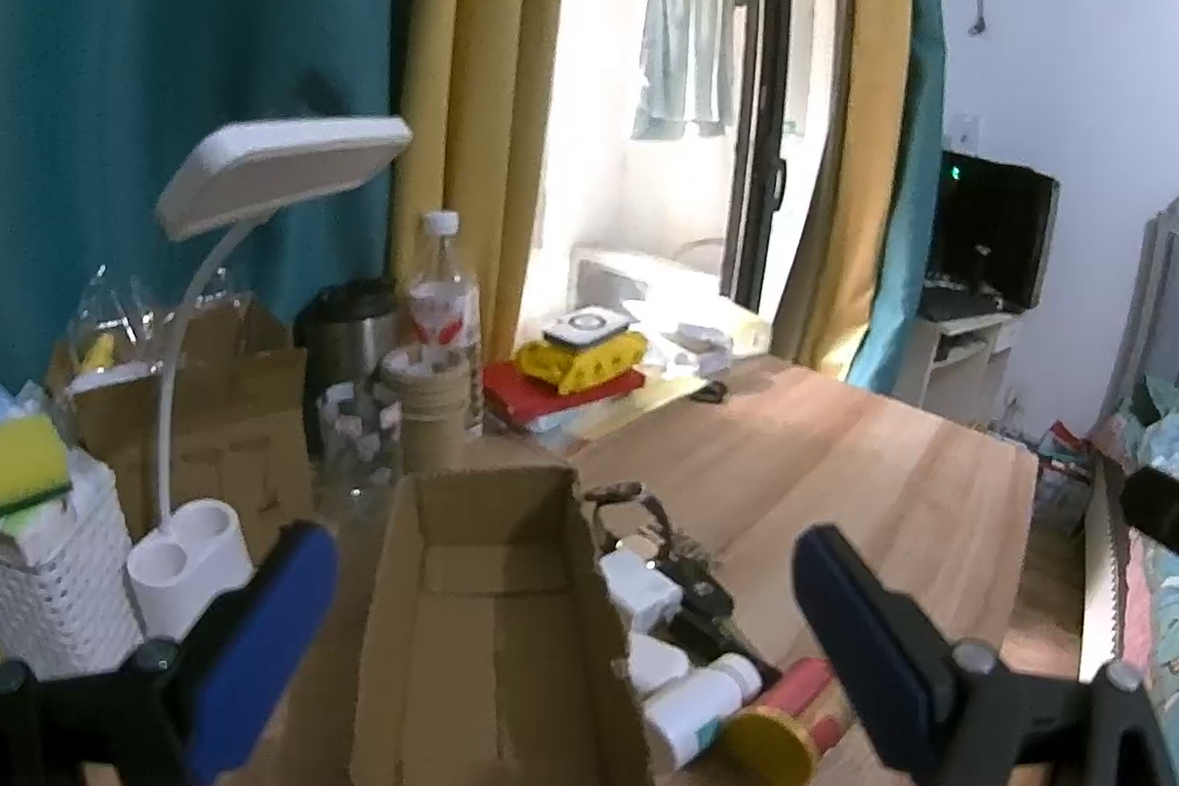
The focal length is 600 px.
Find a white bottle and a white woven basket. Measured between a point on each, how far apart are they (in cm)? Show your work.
White bottle: at (443, 295), depth ≈ 53.4 cm
White woven basket: at (79, 585), depth ≈ 23.0 cm
Offset in the image plane ≈ 24.1 cm
Depth offset = 53.4 − 23.0 = 30.4 cm
Straight-line distance = √(offset in the image plane² + depth offset²) = √(24.1² + 30.4²) = 38.8 cm
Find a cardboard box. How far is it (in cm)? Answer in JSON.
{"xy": [497, 718], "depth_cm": 29.3}
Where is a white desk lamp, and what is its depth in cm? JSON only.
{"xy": [248, 171], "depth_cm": 16.9}
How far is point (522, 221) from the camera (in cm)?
62.1
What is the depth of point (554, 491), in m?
0.43
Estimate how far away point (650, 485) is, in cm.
53.7
